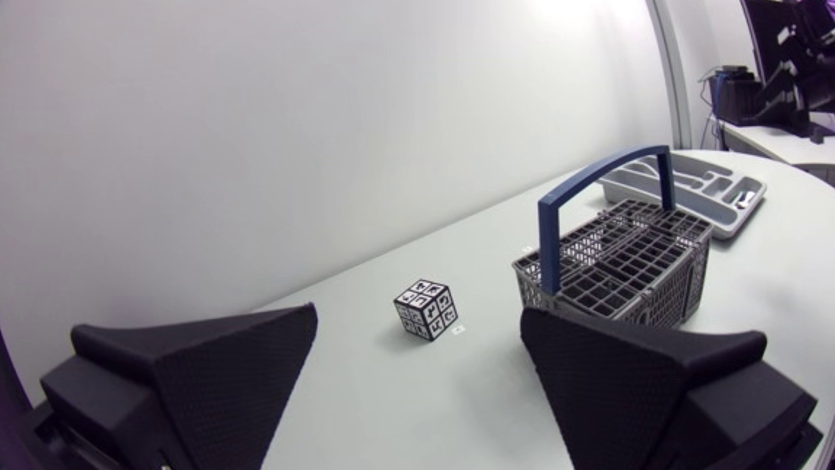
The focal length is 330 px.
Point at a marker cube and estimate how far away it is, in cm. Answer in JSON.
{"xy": [425, 309], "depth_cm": 44.0}
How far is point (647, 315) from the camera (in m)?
0.24
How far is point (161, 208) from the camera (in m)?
0.60
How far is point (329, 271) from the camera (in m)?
0.78
